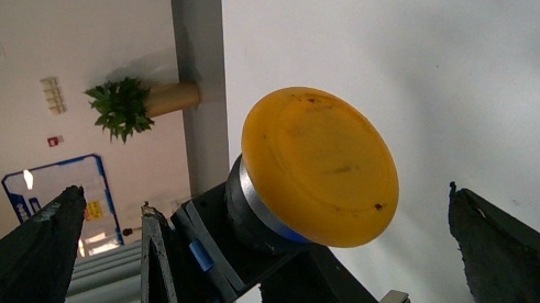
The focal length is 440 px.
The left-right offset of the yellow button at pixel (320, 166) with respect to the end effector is 1.2 centimeters right.
